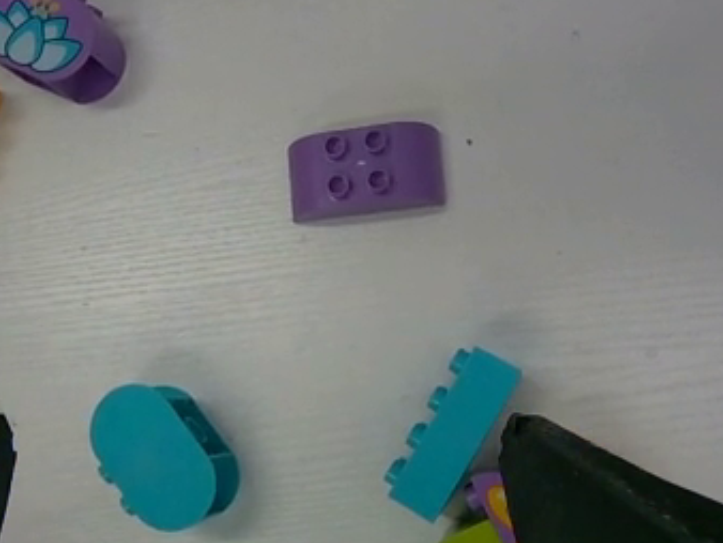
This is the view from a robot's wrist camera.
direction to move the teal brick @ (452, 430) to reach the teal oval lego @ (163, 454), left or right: left
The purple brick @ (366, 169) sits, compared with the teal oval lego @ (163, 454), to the right in the photo.
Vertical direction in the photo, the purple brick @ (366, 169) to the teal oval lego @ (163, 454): down.
